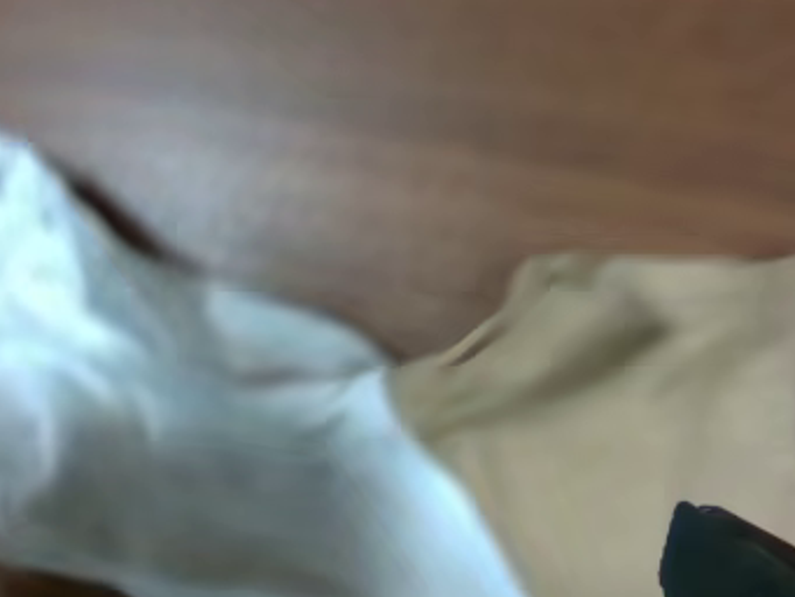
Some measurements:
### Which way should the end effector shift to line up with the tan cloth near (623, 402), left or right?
From the hand's current position, the tan cloth near (623, 402) is to the right.

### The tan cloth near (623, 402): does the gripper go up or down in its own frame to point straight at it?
For pointing at the tan cloth near (623, 402), the required vertical shift in the gripper's frame is down.

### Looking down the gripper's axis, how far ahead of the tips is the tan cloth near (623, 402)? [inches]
Measured along the approach axis, the fingertips are short of the tan cloth near (623, 402) by 2.9 inches.

